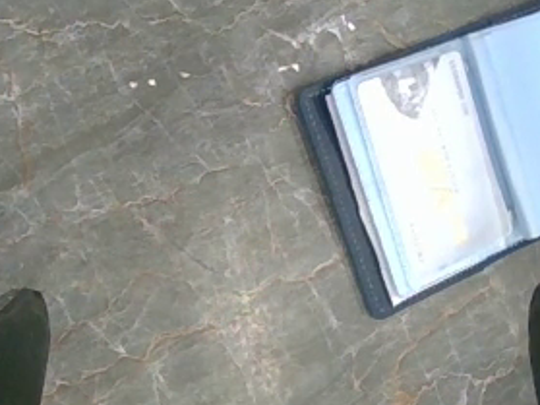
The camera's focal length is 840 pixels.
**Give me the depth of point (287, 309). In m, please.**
0.348 metres.

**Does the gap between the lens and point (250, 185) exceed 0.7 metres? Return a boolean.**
False

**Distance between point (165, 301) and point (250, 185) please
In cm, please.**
5.8 centimetres.

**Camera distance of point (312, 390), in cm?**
35.2 centimetres.

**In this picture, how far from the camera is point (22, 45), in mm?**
312 millimetres.

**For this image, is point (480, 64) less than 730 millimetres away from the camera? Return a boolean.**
True

